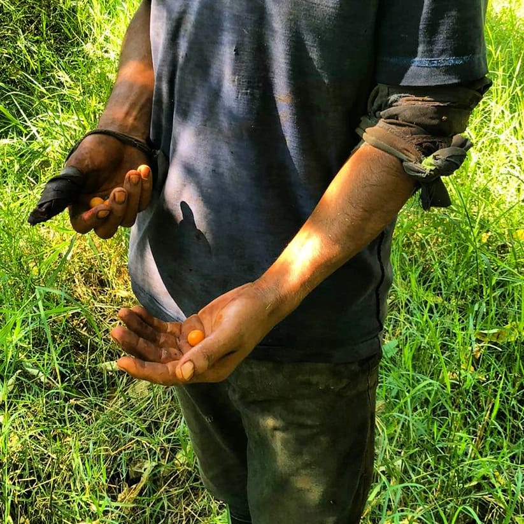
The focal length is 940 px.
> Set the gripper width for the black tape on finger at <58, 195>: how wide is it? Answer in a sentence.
For the black tape on finger at <58, 195>, the width is 37 millimetres.
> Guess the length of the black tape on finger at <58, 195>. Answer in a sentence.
Taking its longest dimension, the black tape on finger at <58, 195> measures about 88 millimetres.
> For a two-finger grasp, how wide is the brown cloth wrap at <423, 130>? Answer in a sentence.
For the brown cloth wrap at <423, 130>, the width is 131 millimetres.
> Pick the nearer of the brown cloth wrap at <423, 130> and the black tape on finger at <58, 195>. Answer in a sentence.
Out of the brown cloth wrap at <423, 130> and the black tape on finger at <58, 195>, closest to the camera is the brown cloth wrap.
